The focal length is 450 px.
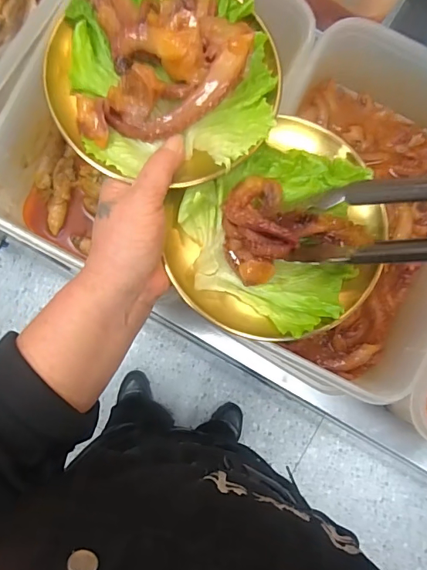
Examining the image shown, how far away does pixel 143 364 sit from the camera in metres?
1.258

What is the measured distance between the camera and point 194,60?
1.030ft

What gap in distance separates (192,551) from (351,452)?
1.226 m

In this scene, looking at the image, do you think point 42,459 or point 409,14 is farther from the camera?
point 409,14

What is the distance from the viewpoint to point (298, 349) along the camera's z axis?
45.6 cm

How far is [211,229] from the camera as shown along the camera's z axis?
12.96 inches

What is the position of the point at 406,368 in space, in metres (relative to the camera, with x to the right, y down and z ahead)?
(0.173, 0.077, 0.413)

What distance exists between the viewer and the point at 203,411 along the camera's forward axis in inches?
49.33

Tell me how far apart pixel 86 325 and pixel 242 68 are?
0.663ft

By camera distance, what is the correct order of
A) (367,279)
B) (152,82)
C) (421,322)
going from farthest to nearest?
(421,322) → (367,279) → (152,82)

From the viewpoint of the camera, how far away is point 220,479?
0.282m

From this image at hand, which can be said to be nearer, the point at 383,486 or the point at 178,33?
the point at 178,33

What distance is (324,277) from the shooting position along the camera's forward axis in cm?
33.1

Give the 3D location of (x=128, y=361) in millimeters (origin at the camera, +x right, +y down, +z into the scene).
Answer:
(-246, 221, 1251)

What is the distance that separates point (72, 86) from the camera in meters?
0.326

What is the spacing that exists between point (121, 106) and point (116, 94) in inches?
0.46

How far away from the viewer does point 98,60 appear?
1.112 ft

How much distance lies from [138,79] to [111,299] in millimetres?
146

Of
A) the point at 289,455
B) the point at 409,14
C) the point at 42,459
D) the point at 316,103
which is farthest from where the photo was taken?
the point at 289,455

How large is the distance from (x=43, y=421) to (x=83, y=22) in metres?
0.280

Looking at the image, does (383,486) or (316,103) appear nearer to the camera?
(316,103)

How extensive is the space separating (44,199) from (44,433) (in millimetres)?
278

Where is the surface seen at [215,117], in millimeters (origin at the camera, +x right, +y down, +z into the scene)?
(0, -117, 331)
